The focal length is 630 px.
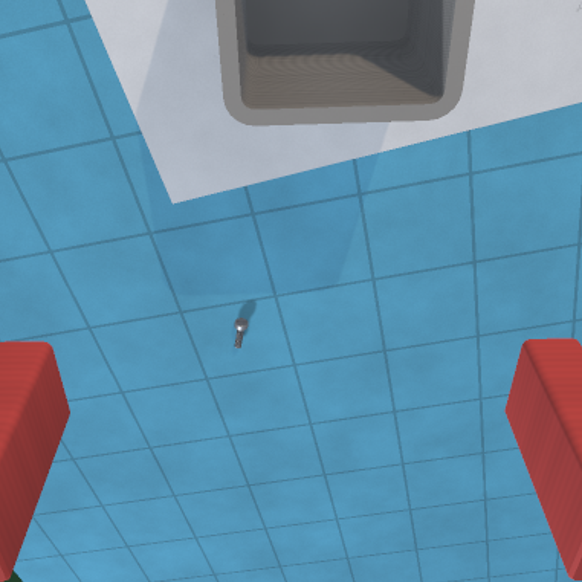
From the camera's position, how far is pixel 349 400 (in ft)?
1.31

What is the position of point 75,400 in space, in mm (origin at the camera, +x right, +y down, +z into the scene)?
(-133, 68, 394)

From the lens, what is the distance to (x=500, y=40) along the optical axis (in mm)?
262

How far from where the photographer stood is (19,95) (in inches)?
10.69

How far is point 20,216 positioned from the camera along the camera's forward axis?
1.018 feet

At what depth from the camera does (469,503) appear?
0.47 metres

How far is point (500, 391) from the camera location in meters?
0.40

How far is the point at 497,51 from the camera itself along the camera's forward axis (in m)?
0.27

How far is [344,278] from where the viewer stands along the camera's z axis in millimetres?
340

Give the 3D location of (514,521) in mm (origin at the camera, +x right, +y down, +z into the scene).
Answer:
(165, 170, 485)

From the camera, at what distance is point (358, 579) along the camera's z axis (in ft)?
1.75
